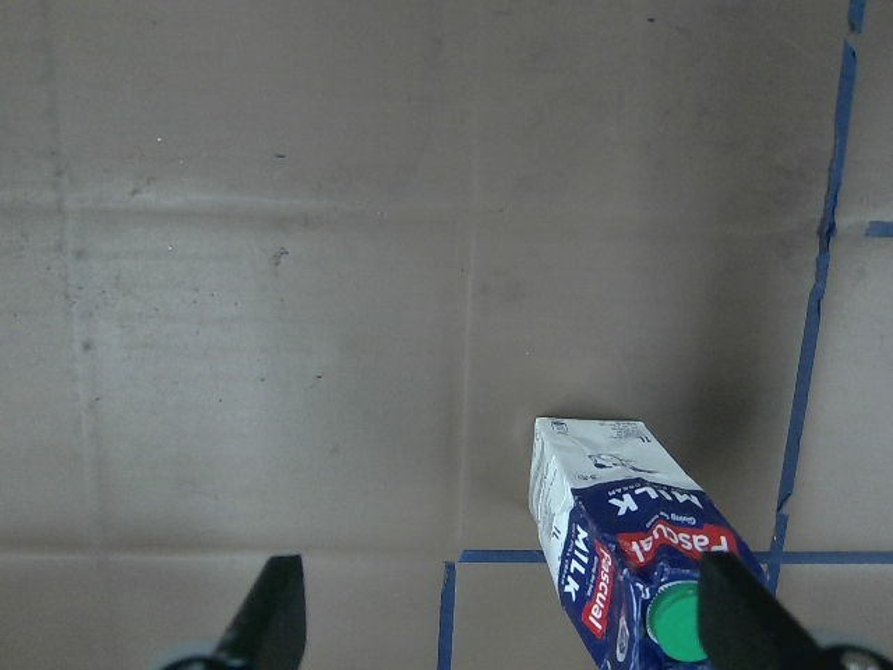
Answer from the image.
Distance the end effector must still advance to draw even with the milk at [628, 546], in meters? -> 0.12
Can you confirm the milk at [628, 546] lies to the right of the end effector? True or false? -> true
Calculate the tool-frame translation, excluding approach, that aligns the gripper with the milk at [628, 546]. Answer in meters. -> 0.07 to the right / 0.05 down
